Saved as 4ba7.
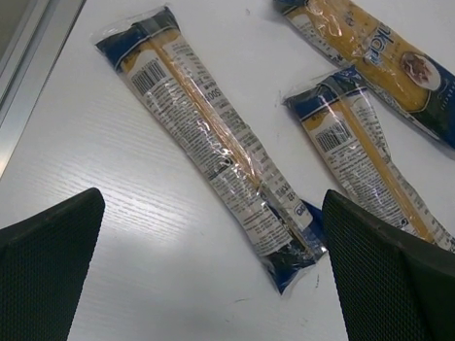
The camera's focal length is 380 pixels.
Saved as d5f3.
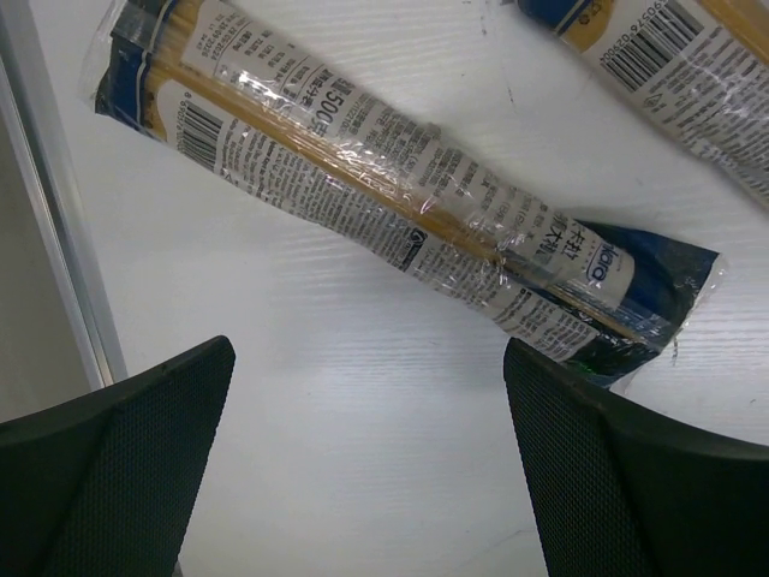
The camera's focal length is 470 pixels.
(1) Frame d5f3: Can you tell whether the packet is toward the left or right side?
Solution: left
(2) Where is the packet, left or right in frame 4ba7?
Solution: right
